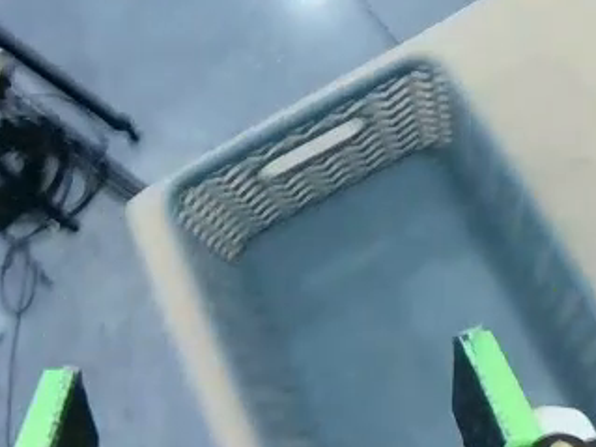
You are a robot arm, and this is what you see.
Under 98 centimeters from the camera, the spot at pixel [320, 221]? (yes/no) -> Yes.
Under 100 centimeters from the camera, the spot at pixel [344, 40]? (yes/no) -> No.
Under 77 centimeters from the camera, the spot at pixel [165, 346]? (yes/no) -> No.
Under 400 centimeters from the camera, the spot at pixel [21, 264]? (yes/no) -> Yes.
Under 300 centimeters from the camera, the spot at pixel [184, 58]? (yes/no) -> Yes.
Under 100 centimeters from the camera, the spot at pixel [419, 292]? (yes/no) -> Yes.
